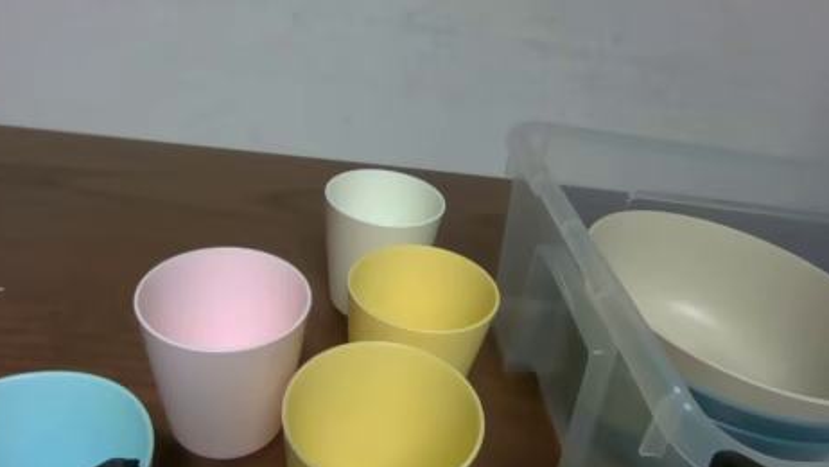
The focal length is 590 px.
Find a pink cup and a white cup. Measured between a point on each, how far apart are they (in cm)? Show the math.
Pink cup: pixel (221, 302), depth ≈ 29.5 cm
White cup: pixel (384, 205), depth ≈ 39.0 cm
Gap in the image plane ≈ 9.9 cm
Depth gap = 39.0 − 29.5 = 9.5 cm
Straight-line distance = √(gap in the image plane² + depth gap²) = √(9.9² + 9.5²) = 13.7 cm
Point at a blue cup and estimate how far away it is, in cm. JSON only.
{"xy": [26, 430], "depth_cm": 20.8}
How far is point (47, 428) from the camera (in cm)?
21.2
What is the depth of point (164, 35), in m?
0.519
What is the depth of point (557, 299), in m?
0.322
